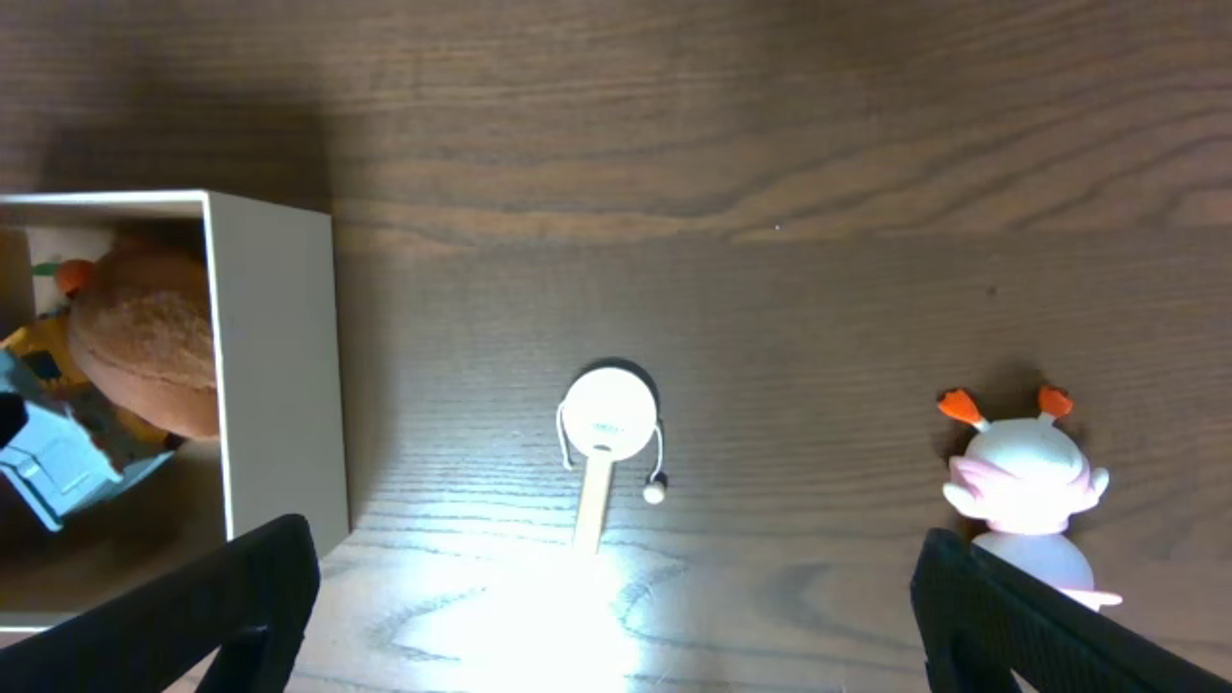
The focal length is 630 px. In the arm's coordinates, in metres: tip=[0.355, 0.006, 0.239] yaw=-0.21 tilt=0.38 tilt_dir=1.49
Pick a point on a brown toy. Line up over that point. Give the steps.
Brown toy: pixel (139, 316)
Spot straight below the gripper: (635, 383)
Offset right in the picture ≈ -0.215 m
Offset up in the picture ≈ 0.036 m
Picture right, in the arm's axes = (cos(yaw), sin(yaw)) = (cos(-0.21), sin(-0.21)) = (0.978, -0.208)
Picture up, in the arm's axes = (-sin(yaw), cos(yaw)) = (0.208, 0.978)
Move = offset right · picture right + offset up · picture up = -0.215 · (0.978, -0.208) + 0.036 · (0.208, 0.978) = (-0.203, 0.080) m
Goal = tip + move = (0.355, 0.006) + (-0.203, 0.080) = (0.152, 0.086) m
Distance to move = √((-0.203)² + 0.080²) = 0.218 m
Already lined up (within 0.02 m)? 0.218 ≥ 0.02, so no
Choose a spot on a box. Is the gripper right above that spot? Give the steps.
Box: pixel (266, 472)
Spot straight below the gripper: (635, 383)
Offset right in the picture ≈ -0.163 m
Offset up in the picture ≈ -0.033 m
Picture right, in the arm's axes = (cos(yaw), sin(yaw)) = (cos(-0.21), sin(-0.21)) = (0.978, -0.208)
Picture up, in the arm's axes = (-sin(yaw), cos(yaw)) = (0.208, 0.978)
Move = offset right · picture right + offset up · picture up = -0.163 · (0.978, -0.208) + (-0.033) · (0.208, 0.978) = (-0.166, 0.002) m
Goal = tip + move = (0.355, 0.006) + (-0.166, 0.002) = (0.189, 0.008) m
Distance to move = √((-0.166)² + 0.002²) = 0.166 m
Lined up (within 0.02 m)? 0.166 ≥ 0.02, so no
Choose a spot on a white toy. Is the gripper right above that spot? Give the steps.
White toy: pixel (1025, 480)
Spot straight below the gripper: (635, 383)
Offset right in the picture ≈ 0.186 m
Offset up in the picture ≈ -0.040 m
Picture right, in the arm's axes = (cos(yaw), sin(yaw)) = (cos(-0.21), sin(-0.21)) = (0.978, -0.208)
Picture up, in the arm's axes = (-sin(yaw), cos(yaw)) = (0.208, 0.978)
Move = offset right · picture right + offset up · picture up = 0.186 · (0.978, -0.208) + (-0.040) · (0.208, 0.978) = (0.174, -0.078) m
Goal = tip + move = (0.355, 0.006) + (0.174, -0.078) = (0.529, -0.072) m
Distance to move = √(0.174² + (-0.078)²) = 0.191 m
Lined up (within 0.02 m)? 0.191 ≥ 0.02, so no
